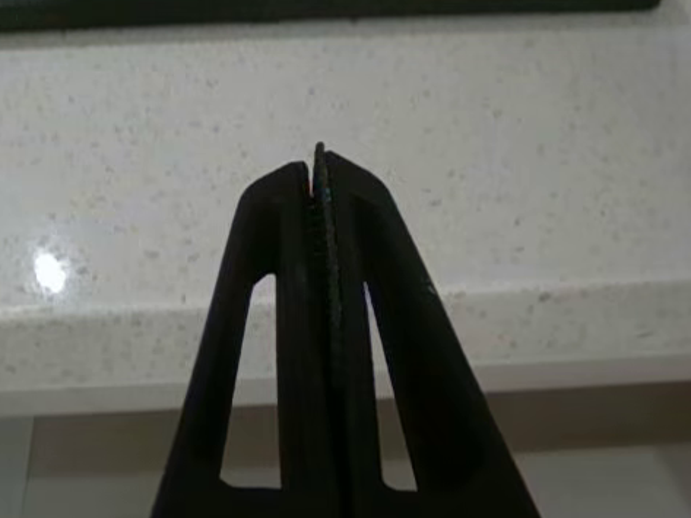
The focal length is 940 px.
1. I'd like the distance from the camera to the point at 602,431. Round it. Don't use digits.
Seventy-six centimetres.
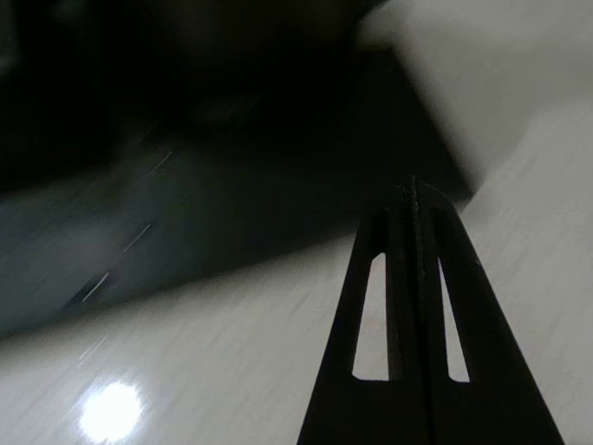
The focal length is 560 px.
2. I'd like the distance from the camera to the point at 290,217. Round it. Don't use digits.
Twenty-seven centimetres.
